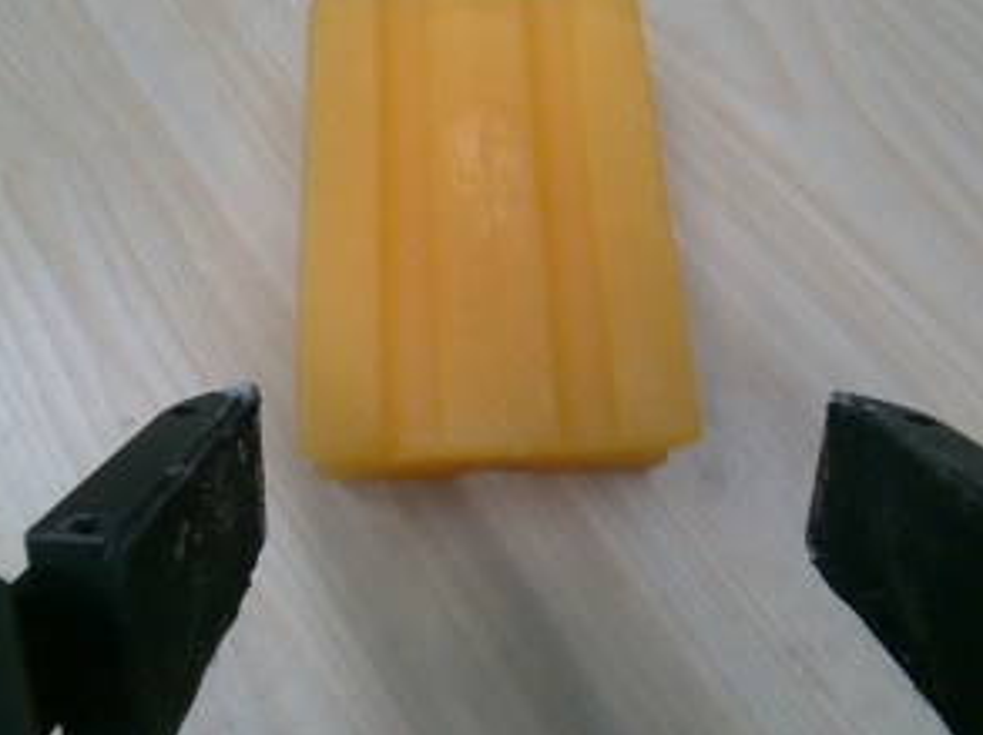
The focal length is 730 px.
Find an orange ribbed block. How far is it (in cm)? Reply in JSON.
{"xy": [494, 330], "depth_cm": 13.2}
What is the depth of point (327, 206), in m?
0.138
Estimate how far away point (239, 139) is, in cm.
17.8
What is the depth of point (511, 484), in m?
0.154
